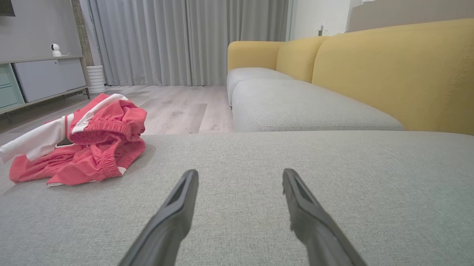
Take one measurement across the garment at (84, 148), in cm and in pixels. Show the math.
Actual span ≈ 21.8 cm
Edge pixels: (23, 181), (145, 116)
Span in the image = √((145 - 23)² + (181 - 116)²) = 138 px
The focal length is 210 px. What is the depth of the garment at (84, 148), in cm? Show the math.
Depth = focal length · actual span / span in the image = 210 · 21.8 / 138 = 33.2 cm
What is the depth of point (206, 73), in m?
3.667
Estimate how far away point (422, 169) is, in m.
0.326
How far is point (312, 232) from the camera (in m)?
0.075
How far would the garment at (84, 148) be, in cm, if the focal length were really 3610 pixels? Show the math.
Depth = focal length · actual span / span in the image = 3610 · 21.8 / 138 = 570.3 cm
